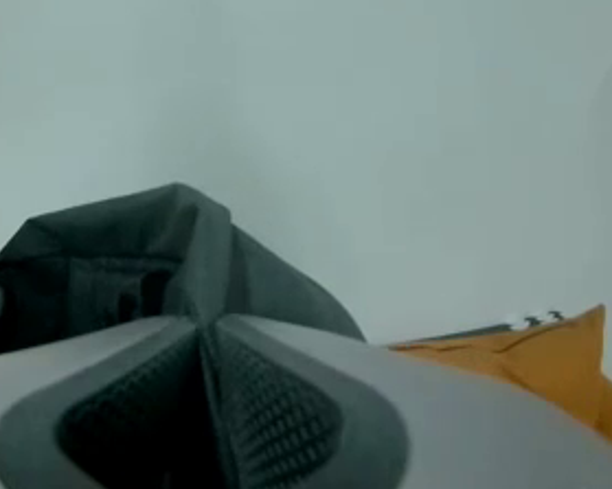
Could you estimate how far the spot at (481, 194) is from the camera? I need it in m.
0.648 m
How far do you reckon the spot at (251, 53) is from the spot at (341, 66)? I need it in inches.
7.0 in
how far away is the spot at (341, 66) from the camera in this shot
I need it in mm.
581 mm
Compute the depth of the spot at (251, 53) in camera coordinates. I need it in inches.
22.4 in
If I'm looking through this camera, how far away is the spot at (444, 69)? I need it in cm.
58.4 cm
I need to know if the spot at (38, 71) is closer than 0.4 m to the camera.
no
